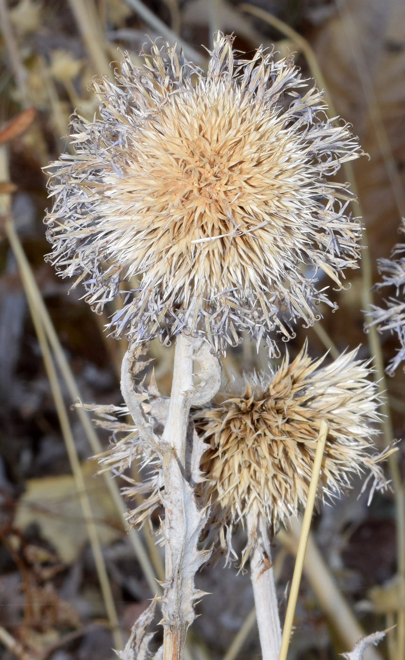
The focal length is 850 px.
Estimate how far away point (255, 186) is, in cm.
12.0
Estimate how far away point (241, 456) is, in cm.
13.1
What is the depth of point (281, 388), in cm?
13.4
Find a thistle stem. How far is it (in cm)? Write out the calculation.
Location: (180, 397)
Edges: (183, 468), (186, 335)
Size in pixels = √((186 − 183)² + (468 − 335)²) = 133 px
Physical size ≈ 1.9 cm
Distance from the camera = focal length × physical size / size in pixels = 850 × 1.9 / 133 = 12.1 cm
